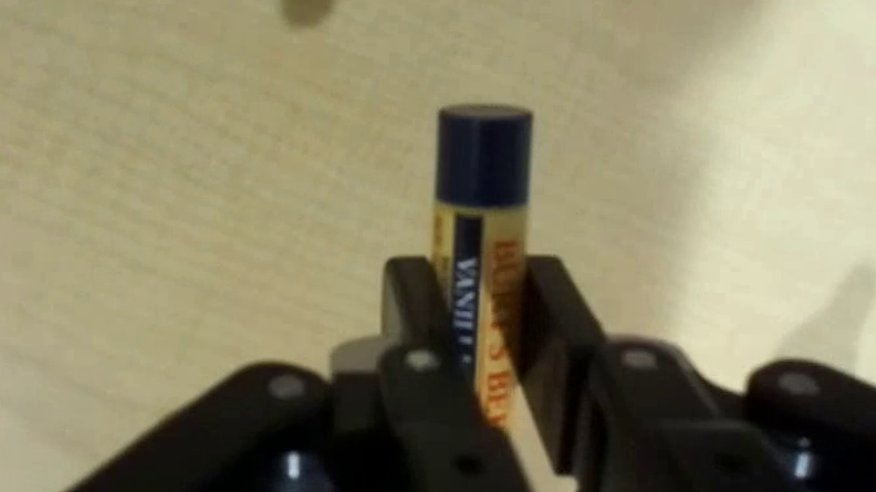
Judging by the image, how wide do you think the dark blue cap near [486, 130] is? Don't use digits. fifteen millimetres
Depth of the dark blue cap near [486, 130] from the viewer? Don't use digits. one hundred fifty-two millimetres
